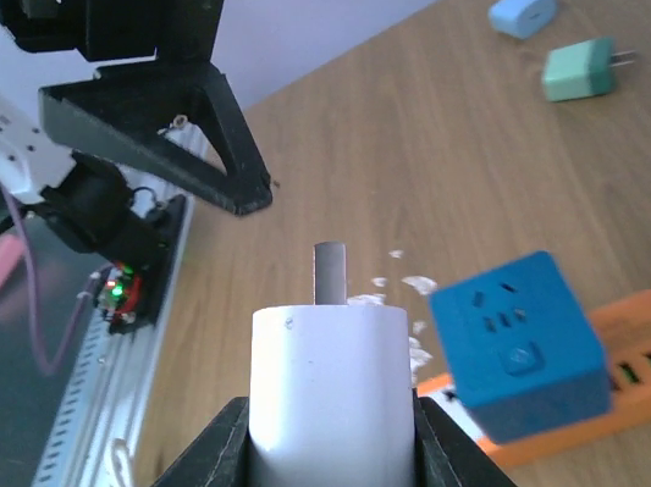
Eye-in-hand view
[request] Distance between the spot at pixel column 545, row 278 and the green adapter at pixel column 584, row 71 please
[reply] 9.2 in
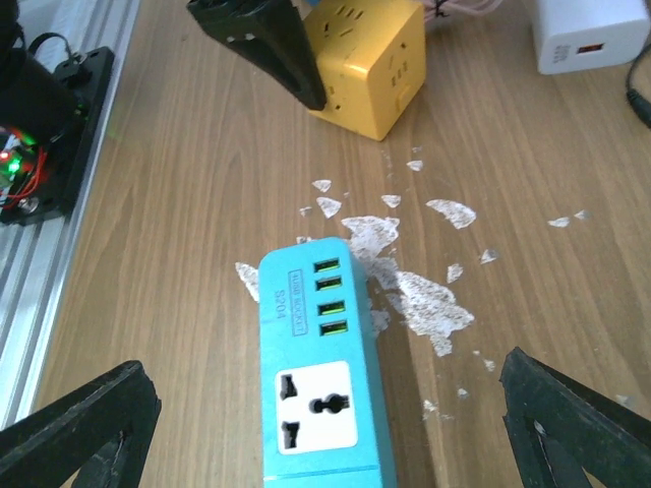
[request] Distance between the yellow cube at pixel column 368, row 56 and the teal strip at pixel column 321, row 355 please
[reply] 6.0 in
